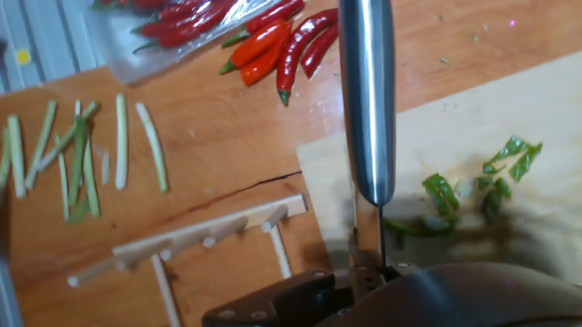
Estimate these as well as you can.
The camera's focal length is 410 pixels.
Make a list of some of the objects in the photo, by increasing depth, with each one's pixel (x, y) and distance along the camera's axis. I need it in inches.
green onion piece: [522, 166]; 15.1 in
green onion piece: [502, 187]; 15.2 in
wooden cutting board: [452, 136]; 15.4 in
red chili pepper: [314, 24]; 16.0 in
red chili pepper: [310, 61]; 16.2 in
red chili pepper: [252, 48]; 16.2 in
red chili pepper: [255, 71]; 16.4 in
green onion piece: [152, 135]; 17.3 in
green onion piece: [80, 124]; 17.3 in
green onion piece: [88, 113]; 17.5 in
green onion piece: [122, 163]; 17.5 in
green onion piece: [105, 159]; 17.8 in
green onion piece: [87, 163]; 17.8 in
green onion piece: [14, 123]; 18.0 in
green onion piece: [43, 138]; 18.0 in
green onion piece: [62, 165]; 18.0 in
green onion piece: [79, 213]; 18.1 in
green onion piece: [5, 163]; 18.2 in

